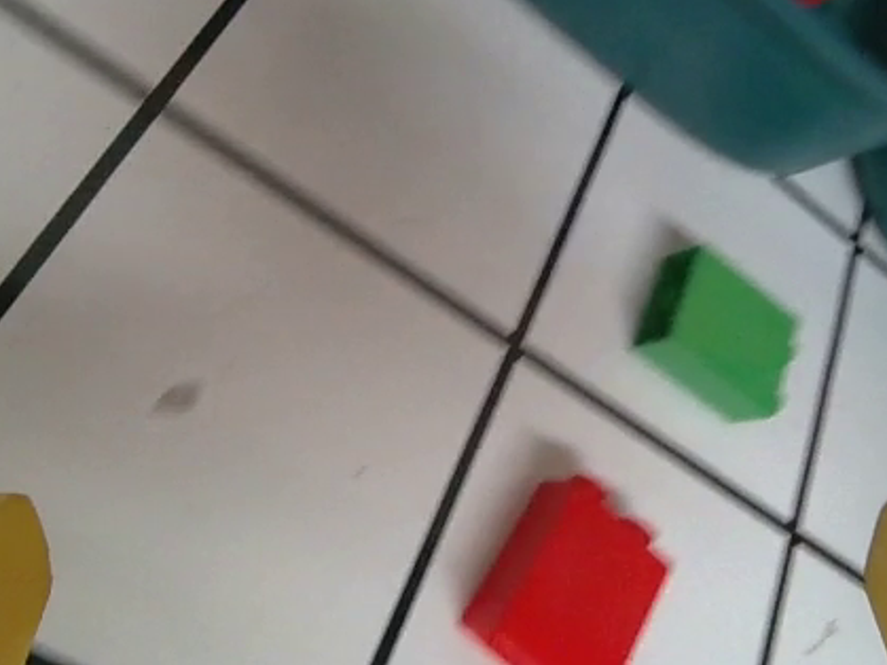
the green lego at column 710, row 329–the red lego at column 559, row 608 distance (millimetres) ... 81
camera-to-green lego at column 710, row 329 distance (millimetres) ... 215
gripper opening for the green lego at column 710, row 329 (millimetres) ... 40
